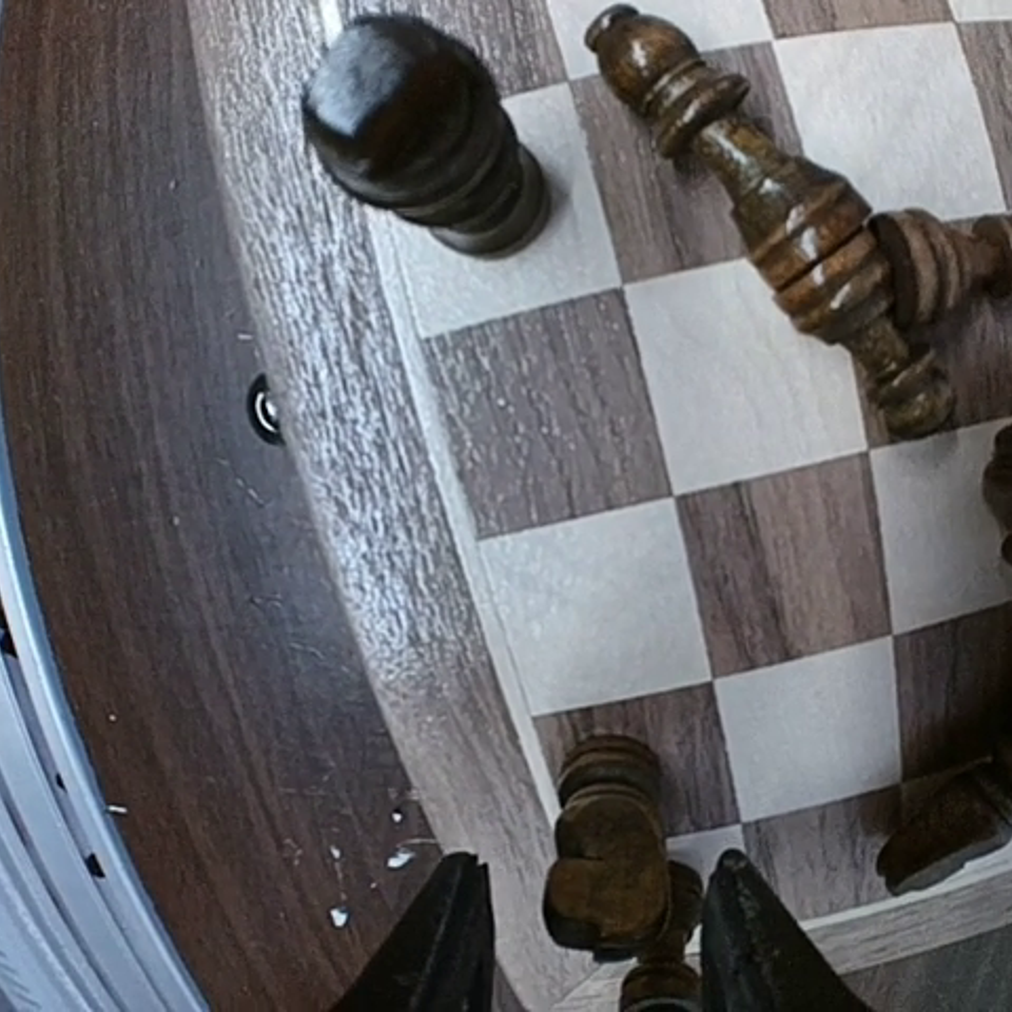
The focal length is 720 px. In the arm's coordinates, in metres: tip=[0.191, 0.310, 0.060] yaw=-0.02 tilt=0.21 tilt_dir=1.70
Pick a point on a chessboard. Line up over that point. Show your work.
Chessboard: at (612, 500)
Going straight down, the gripper lands at: (595, 883)
Gap right in the image ~ 0.003 m
Gap up in the image ~ 0.051 m
Image right, in the arm's axes = (cos(yaw), sin(yaw)) = (cos(-0.02), sin(-0.02)) = (1.000, -0.020)
Image up, in the arm's axes = (-sin(yaw), cos(yaw)) = (0.020, 1.000)
Move = gap right * image right + gap up * image up = 0.003 * (1.000, -0.020) + 0.051 * (0.020, 1.000) = (0.004, 0.051) m
New position = tip + move = (0.191, 0.310) + (0.004, 0.051) = (0.195, 0.361) m
Distance to move = sqrt(0.004**2 + 0.051**2) = 0.051 m
Lined up already (within 0.02 m)? 0.051 >= 0.02, so no
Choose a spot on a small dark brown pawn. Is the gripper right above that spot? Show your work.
Small dark brown pawn: at (412, 131)
Going straight down, the gripper lands at: (595, 883)
Gap right in the image ~ -0.011 m
Gap up in the image ~ 0.089 m
Image right, in the arm's axes = (cos(yaw), sin(yaw)) = (cos(-0.02), sin(-0.02)) = (1.000, -0.020)
Image up, in the arm's axes = (-sin(yaw), cos(yaw)) = (0.020, 1.000)
Move = gap right * image right + gap up * image up = -0.011 * (1.000, -0.020) + 0.089 * (0.020, 1.000) = (-0.009, 0.089) m
New position = tip + move = (0.191, 0.310) + (-0.009, 0.089) = (0.182, 0.399) m
Distance to move = sqrt((-0.009)**2 + 0.089**2) = 0.089 m
Lined up (within 0.02 m)? 0.089 >= 0.02, so no
